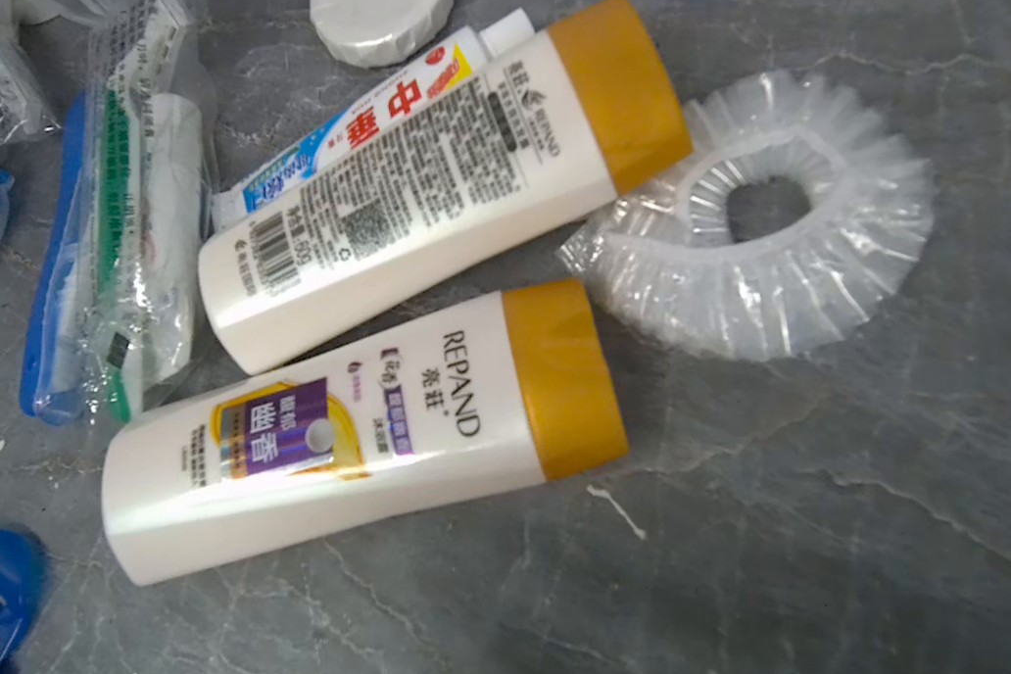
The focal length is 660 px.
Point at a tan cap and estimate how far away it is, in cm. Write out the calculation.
Location: (574, 418)
Edge pixels: (539, 286), (587, 468)
Size in pixels = √((587 - 539)² + (468 - 286)²) = 188 px
Actual size ≈ 3.7 cm
Distance = focal length · actual size / size in pixels = 660 · 3.7 / 188 = 13.0 cm
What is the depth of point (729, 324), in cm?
14.2
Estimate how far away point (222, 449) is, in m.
0.146
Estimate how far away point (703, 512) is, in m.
0.141
